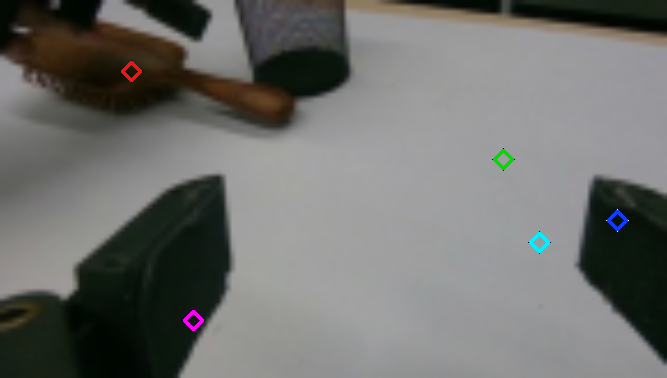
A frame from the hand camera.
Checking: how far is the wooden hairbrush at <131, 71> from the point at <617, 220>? about 336 millimetres
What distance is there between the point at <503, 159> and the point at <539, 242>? about 68 millimetres
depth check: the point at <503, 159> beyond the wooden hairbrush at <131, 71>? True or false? false
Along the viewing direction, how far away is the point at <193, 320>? about 81 millimetres
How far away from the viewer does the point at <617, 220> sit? about 81 millimetres
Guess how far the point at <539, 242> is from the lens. about 212 millimetres
